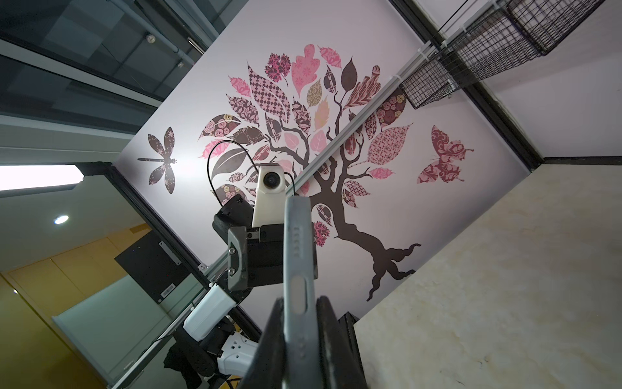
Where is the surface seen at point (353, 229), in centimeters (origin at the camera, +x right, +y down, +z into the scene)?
(17.2, 13.5, 74.6)

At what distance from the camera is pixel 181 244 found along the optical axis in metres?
0.767

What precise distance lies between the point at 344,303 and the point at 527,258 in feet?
1.702

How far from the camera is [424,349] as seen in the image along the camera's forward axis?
1.542 ft

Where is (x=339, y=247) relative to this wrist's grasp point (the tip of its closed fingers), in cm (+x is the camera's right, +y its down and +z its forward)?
(12.6, 14.3, 66.1)

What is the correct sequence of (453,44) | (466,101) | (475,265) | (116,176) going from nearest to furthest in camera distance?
1. (475,265)
2. (453,44)
3. (466,101)
4. (116,176)

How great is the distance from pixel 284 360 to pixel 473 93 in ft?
2.756

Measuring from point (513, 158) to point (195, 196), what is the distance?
1046 mm

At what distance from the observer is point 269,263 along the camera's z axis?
0.276m

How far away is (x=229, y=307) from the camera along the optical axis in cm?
40.4

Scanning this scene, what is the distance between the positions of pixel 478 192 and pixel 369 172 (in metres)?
0.356

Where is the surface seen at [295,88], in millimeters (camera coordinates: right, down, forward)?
(-23, -296, 705)

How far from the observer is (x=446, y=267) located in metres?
0.591

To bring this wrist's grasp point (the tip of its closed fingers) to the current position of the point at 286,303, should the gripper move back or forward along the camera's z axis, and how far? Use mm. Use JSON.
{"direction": "back", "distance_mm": 18}

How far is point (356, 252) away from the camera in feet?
2.474

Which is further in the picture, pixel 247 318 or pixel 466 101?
pixel 247 318

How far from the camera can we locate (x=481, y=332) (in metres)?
0.413

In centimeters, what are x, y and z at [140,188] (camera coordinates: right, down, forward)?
(-57.1, 0.4, 76.5)

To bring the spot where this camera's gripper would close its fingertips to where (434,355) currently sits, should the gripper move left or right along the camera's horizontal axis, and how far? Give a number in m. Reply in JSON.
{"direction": "right", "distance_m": 0.270}

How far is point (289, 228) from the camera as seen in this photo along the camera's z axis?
0.306 feet

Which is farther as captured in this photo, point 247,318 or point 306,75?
point 247,318

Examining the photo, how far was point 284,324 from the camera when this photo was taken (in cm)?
7.4

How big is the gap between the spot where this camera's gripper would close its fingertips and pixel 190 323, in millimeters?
477

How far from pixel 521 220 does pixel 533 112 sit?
0.277 metres

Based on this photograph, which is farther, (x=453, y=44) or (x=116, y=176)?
(x=116, y=176)

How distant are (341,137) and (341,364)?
0.664m

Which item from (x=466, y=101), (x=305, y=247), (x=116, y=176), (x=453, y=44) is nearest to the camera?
(x=305, y=247)
